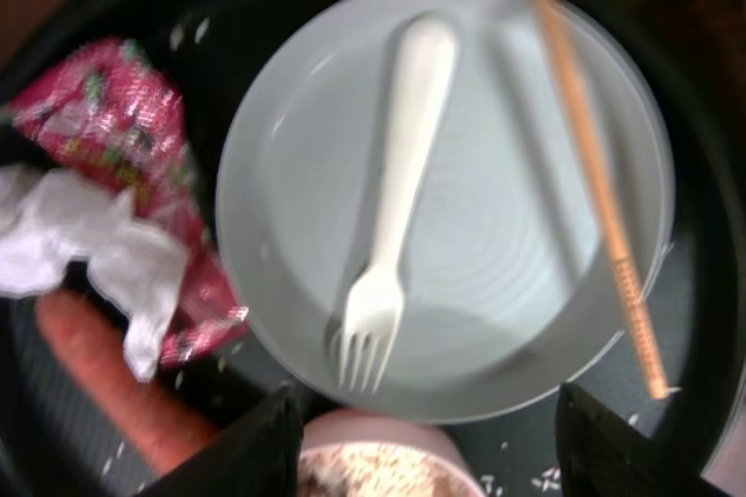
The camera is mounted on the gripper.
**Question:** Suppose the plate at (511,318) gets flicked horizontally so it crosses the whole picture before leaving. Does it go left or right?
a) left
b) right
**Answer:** a) left

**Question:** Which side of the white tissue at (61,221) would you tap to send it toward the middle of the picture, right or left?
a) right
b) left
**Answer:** b) left

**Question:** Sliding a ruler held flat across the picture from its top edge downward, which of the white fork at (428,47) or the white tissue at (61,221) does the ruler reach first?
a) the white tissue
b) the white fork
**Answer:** b) the white fork

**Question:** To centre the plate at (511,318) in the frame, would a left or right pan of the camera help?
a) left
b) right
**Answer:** b) right

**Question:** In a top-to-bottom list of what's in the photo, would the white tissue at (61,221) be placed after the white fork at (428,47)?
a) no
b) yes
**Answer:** b) yes

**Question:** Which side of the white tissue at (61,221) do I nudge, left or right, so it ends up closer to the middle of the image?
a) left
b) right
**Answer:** a) left

